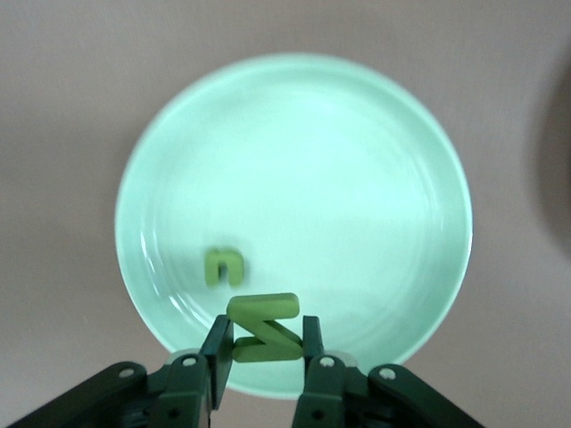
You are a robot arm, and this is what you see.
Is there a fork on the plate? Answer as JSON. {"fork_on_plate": false}
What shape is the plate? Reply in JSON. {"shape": "round"}
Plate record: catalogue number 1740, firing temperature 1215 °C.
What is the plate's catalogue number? Number 1740
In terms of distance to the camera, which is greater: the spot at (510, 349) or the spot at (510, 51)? spot at (510, 349)
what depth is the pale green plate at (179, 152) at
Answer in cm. 19.3
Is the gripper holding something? Yes, the gripper is holding a green letter.
